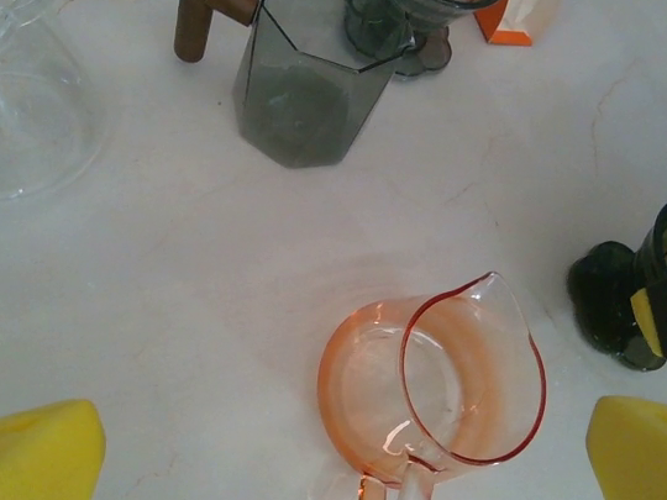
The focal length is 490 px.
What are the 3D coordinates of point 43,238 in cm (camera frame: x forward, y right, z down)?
(26.1, -15.6, -0.6)

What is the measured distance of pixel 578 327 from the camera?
13.61 inches

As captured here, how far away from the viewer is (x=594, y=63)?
1.552ft

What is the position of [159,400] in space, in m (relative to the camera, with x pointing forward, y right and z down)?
(0.250, -0.089, 0.077)

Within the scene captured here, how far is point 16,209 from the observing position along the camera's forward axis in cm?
26.2

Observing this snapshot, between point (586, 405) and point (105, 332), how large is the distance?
304 millimetres

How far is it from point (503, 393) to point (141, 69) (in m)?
0.313

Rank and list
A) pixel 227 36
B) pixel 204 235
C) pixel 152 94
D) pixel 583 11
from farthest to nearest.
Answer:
pixel 583 11, pixel 227 36, pixel 152 94, pixel 204 235

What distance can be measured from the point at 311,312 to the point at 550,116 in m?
0.288

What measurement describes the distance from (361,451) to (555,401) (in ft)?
0.480

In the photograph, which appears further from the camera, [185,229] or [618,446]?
[185,229]

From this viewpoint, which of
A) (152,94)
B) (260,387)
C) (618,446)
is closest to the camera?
(618,446)

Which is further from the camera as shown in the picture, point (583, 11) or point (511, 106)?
point (583, 11)

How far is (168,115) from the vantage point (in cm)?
31.1

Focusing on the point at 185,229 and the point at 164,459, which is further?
the point at 185,229

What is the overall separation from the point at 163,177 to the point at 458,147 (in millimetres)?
219

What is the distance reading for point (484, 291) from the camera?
332 mm

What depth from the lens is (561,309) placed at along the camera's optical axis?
34.8 centimetres

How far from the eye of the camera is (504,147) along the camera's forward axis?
39.0 cm

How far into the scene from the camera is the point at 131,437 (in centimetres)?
24.0

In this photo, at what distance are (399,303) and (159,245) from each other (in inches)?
5.89

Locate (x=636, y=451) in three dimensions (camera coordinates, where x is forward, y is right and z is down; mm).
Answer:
(80, 50, 33)

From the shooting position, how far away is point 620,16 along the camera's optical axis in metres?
0.522
